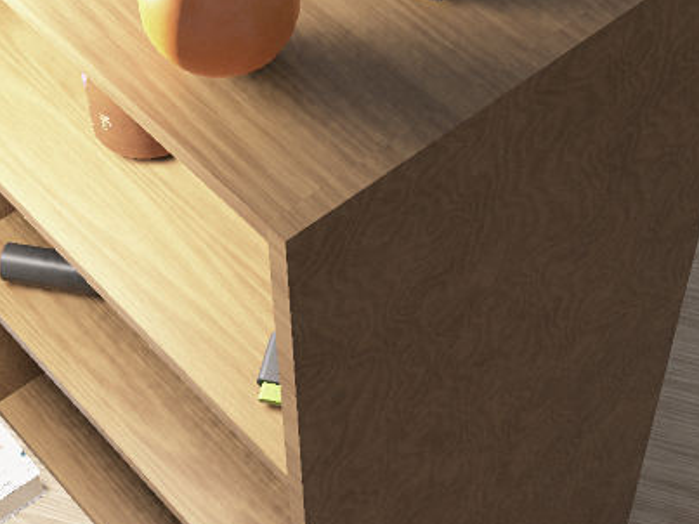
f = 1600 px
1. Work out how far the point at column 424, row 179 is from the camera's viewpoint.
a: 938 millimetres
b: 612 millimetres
b
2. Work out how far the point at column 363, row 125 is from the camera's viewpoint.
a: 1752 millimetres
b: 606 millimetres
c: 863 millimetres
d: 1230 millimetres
b
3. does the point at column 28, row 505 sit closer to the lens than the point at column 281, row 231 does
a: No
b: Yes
a
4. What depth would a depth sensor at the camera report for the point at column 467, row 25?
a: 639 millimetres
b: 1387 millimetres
a
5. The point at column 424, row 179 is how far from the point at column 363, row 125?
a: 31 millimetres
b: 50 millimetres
a
